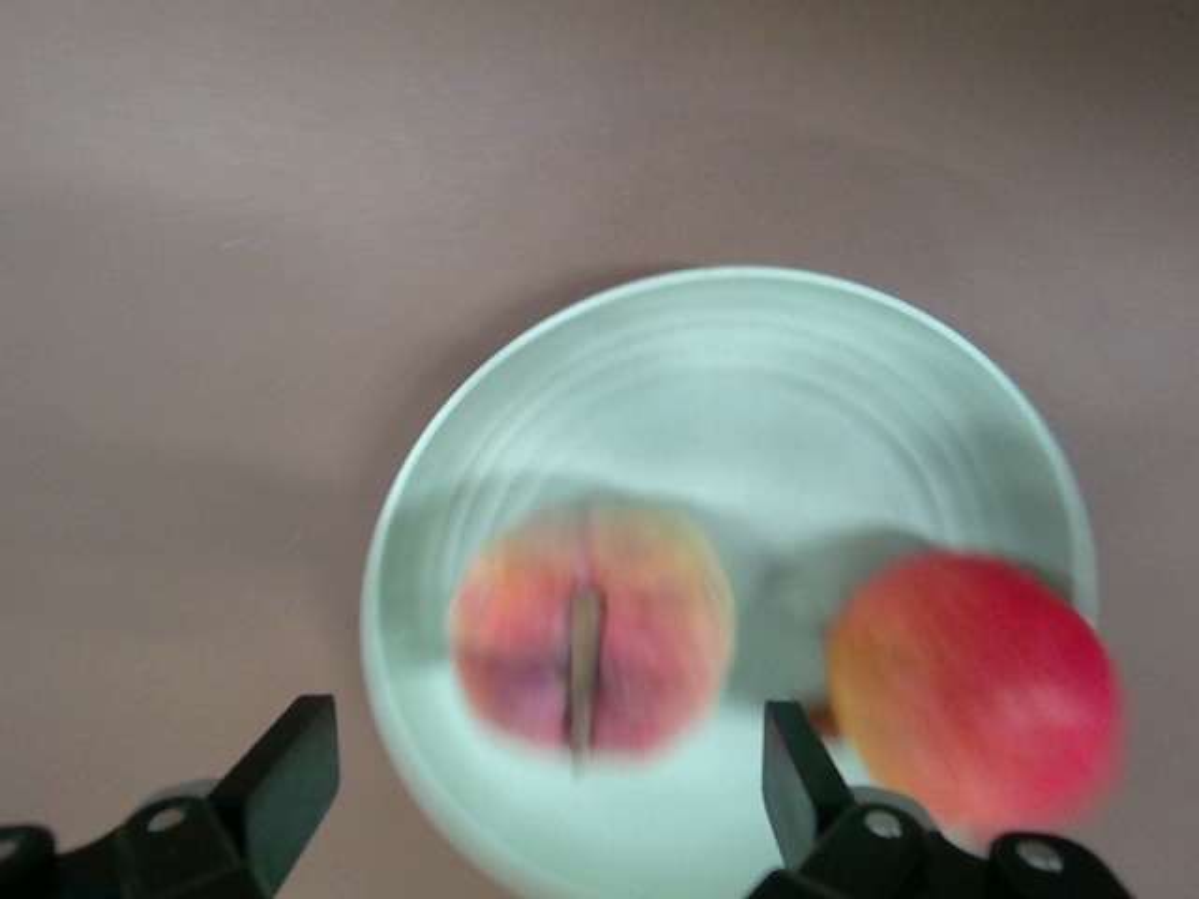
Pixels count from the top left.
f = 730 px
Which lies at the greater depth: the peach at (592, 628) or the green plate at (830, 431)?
the green plate
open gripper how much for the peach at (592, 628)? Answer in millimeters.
75 mm
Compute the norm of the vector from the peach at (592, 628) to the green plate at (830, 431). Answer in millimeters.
109 mm
